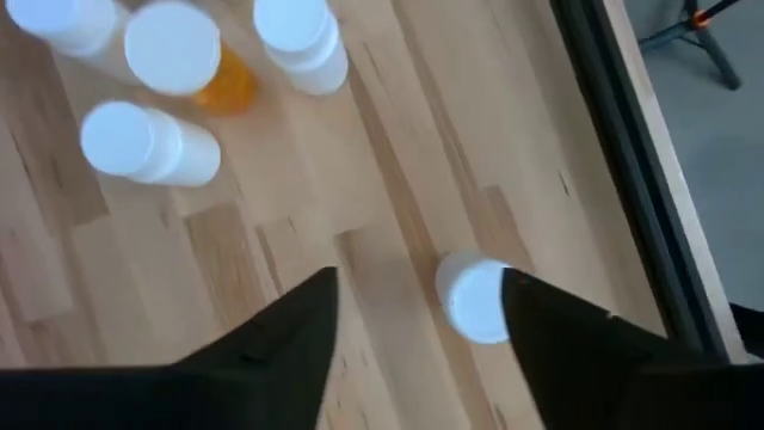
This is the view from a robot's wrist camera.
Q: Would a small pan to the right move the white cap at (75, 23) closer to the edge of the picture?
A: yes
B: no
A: A
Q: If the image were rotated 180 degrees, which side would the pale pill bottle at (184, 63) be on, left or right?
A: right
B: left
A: A
